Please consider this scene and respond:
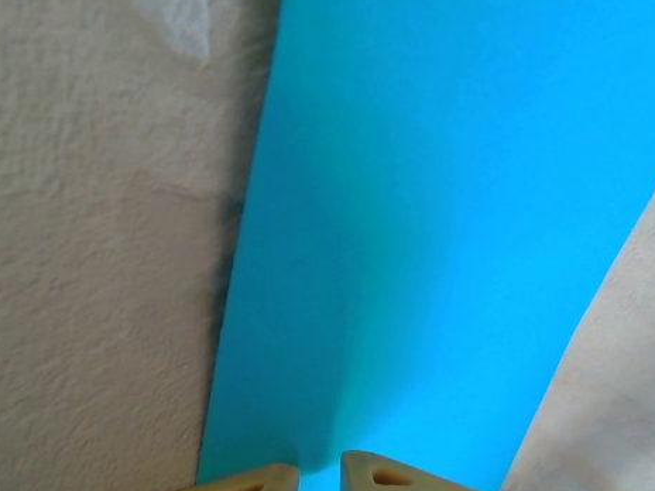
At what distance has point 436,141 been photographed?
0.083m

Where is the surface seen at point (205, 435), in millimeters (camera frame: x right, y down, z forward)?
(-17, 26, 73)

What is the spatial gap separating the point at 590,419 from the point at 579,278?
0.240ft

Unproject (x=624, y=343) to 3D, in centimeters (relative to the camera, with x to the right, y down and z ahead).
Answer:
(8.7, 2.9, 16.2)

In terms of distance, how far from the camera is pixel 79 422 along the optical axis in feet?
0.198

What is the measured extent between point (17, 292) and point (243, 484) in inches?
1.72

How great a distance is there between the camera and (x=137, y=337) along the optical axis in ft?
0.198

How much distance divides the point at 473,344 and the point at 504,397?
0.027 meters

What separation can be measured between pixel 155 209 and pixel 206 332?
18mm

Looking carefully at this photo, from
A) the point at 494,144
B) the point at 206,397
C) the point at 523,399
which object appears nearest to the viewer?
the point at 206,397

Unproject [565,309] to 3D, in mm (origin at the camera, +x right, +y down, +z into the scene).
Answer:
(56, 15, 132)

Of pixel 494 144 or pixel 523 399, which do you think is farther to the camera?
pixel 523 399

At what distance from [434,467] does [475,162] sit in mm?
75

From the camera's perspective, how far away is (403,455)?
0.118 metres

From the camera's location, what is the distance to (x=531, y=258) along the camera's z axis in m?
0.117

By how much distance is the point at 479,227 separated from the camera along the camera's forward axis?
10.1 cm

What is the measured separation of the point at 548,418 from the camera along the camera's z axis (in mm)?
155

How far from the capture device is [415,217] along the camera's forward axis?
0.088 m

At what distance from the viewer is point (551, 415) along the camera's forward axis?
0.155m

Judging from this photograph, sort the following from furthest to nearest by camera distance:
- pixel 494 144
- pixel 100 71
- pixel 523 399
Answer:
pixel 523 399 > pixel 494 144 > pixel 100 71

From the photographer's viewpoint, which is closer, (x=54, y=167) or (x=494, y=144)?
(x=54, y=167)

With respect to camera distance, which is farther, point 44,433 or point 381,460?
point 381,460

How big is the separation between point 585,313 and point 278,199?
0.329ft
